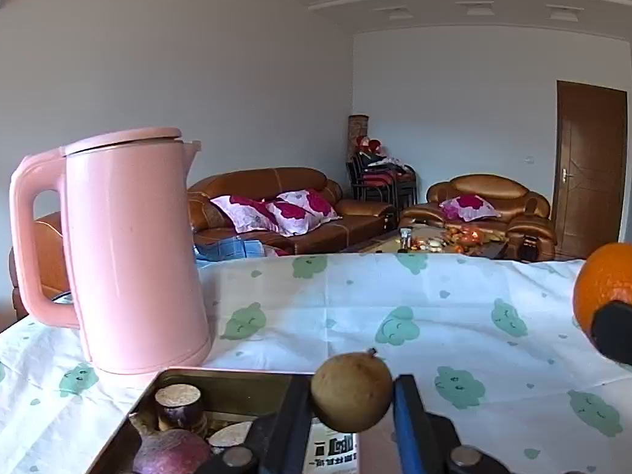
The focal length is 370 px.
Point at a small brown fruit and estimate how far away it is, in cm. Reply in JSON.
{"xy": [352, 392], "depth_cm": 10.5}
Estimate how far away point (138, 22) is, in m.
1.801
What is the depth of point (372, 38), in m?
4.052
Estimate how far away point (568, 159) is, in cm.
354.0
